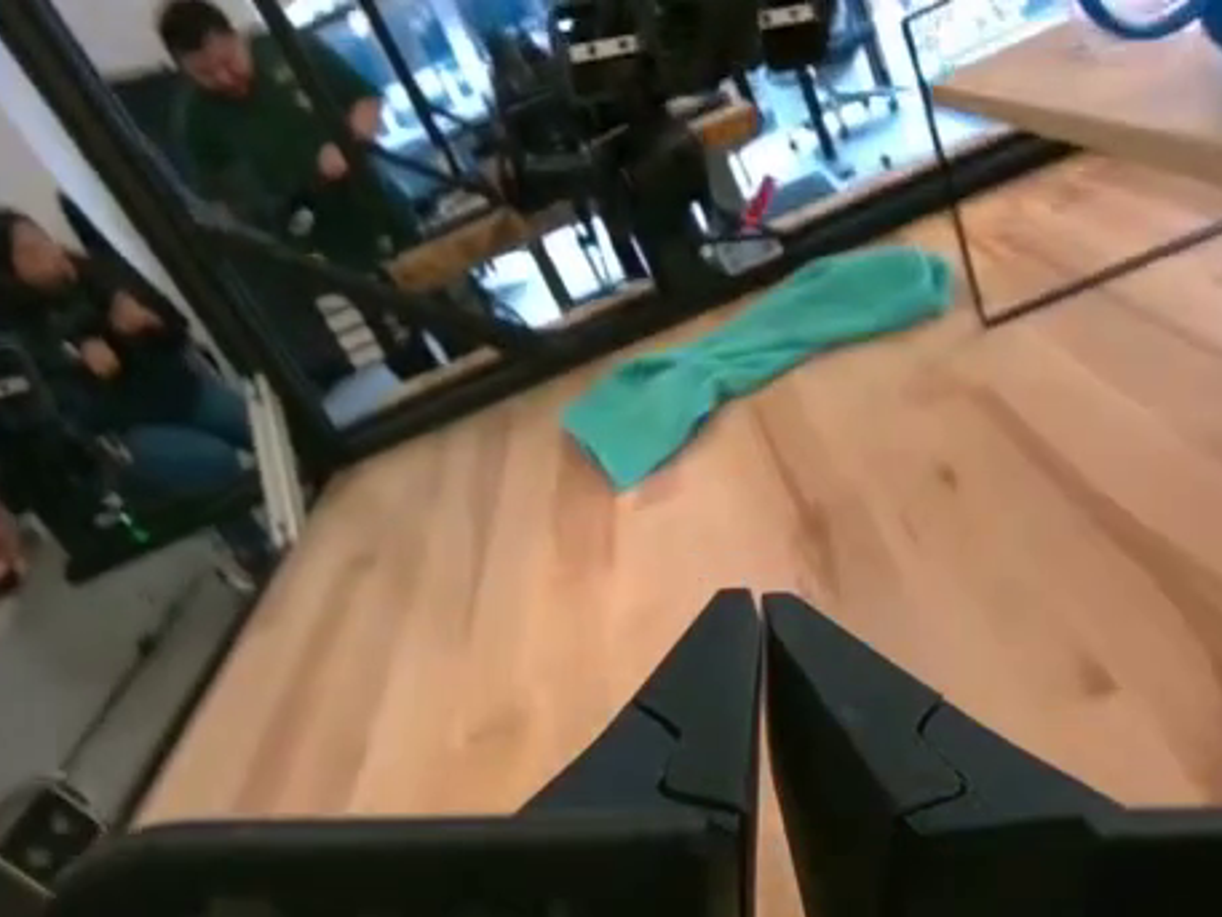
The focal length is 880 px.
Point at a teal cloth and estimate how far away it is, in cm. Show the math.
Location: (854, 295)
Edges: (586, 448), (929, 255)
Apparent span = √((929 − 586)² + (448 − 255)²) = 394 px
Real span ≈ 26.2 cm
Depth = focal length × real span / apparent span = 880 × 26.2 / 394 = 58.5 cm
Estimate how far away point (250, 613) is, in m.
0.607
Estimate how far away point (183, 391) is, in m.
2.620
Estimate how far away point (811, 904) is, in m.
0.084
